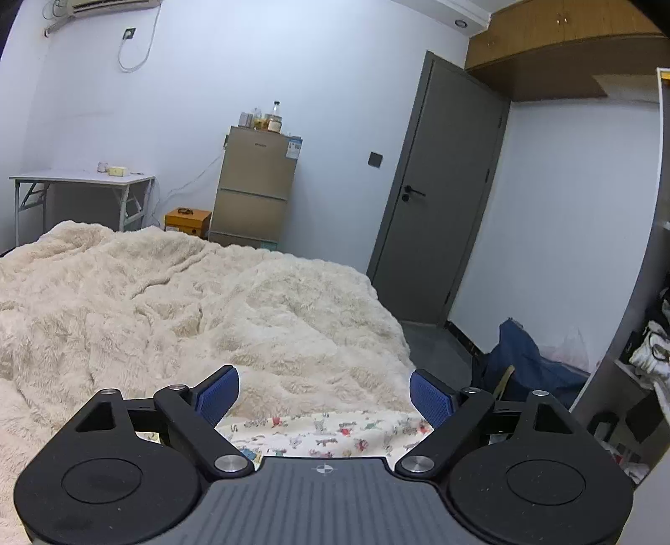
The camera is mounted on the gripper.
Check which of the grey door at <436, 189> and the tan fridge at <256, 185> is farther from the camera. The grey door
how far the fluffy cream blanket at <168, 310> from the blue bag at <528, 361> Around 1.40m
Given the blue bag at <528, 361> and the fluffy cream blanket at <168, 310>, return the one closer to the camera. The fluffy cream blanket
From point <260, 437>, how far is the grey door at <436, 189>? Around 2.23m
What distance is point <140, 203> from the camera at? Around 1.77m
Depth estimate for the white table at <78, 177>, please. Around 1.35m
